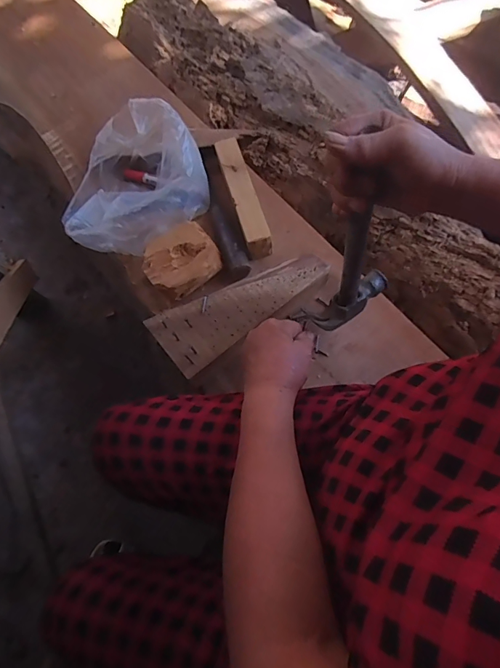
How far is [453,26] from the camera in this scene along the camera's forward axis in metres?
1.055

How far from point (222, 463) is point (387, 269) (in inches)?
14.89

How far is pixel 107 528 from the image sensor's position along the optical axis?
0.833 metres

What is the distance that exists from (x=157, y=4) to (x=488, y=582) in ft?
3.980

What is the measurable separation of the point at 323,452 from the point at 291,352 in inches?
3.83

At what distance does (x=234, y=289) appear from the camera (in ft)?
1.851

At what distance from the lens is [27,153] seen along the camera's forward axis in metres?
0.842

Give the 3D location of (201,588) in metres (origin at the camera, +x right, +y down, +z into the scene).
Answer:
(-0.044, 0.233, 0.383)

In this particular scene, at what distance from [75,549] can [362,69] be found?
3.633 feet

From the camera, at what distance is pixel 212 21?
0.914 metres

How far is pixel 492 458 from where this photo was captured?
0.640 ft

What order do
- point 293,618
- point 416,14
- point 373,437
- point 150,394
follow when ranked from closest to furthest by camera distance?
point 293,618 < point 373,437 < point 150,394 < point 416,14

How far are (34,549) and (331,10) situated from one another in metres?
1.432

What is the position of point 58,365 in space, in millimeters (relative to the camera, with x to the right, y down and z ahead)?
(-415, 69, 907)

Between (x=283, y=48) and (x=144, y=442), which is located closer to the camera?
(x=144, y=442)

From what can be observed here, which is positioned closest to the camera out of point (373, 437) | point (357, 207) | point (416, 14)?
point (373, 437)

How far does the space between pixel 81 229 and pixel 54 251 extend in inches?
17.39

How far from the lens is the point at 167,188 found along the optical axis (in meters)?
0.642

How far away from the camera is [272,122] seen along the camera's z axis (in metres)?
0.722

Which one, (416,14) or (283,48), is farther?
(416,14)

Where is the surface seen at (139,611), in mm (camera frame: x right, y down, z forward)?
(-98, 248, 373)

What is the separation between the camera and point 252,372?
0.406 meters

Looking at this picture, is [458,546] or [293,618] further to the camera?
[293,618]
